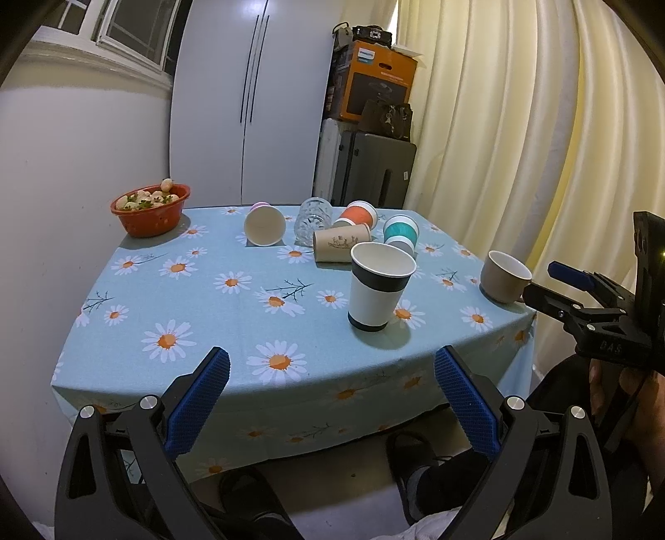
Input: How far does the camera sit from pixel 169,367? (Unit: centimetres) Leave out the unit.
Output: 21
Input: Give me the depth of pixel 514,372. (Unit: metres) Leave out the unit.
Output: 0.42
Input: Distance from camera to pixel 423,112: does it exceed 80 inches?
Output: no
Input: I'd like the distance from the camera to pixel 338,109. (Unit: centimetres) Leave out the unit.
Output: 130
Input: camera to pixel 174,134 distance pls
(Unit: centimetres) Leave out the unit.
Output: 121
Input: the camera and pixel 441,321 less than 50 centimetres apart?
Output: yes
